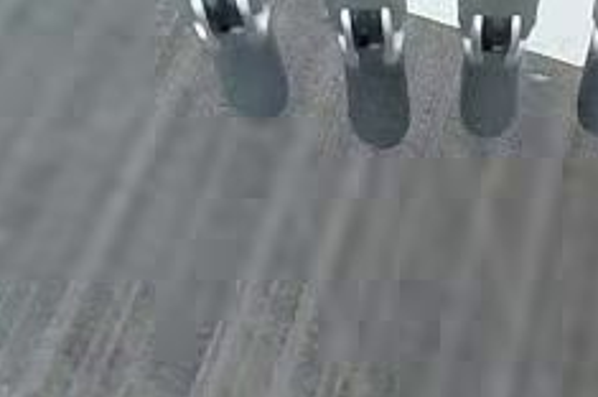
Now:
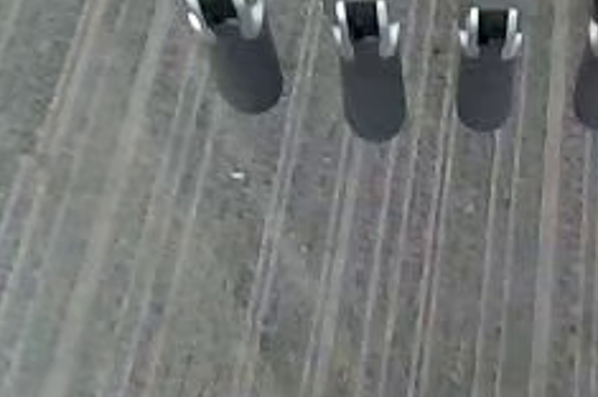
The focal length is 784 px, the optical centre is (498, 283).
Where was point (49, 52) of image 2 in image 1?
[201, 316]
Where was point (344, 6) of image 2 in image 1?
on the gripper
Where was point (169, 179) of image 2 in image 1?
out of view
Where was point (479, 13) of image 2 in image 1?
on the gripper
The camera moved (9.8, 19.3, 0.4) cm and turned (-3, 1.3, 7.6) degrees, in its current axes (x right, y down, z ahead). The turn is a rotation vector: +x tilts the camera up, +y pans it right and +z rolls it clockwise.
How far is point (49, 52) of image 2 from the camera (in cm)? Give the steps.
Same point in image 1: (201, 316)
Lens distortion: small
Without the rotation = (201, 316) rotated by (3, -1.3, -7.6) degrees = (186, 316)
Parallax in y = 316 - 52 = 264 px
Pixels from centre = 316 - 283 = 33 px
Depth = (focal length * move down - pixels from centre * move ahead) / parallax = (784 * 19.3 - 33 * 0.4) / 264 = (15131.2 - 13.2) / 264 = 15118 / 264 = 57.3 cm
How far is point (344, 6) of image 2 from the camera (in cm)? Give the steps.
Same point in image 1: it moves with the camera, so can't triangulate
Estimated depth ≈ 15.2 cm
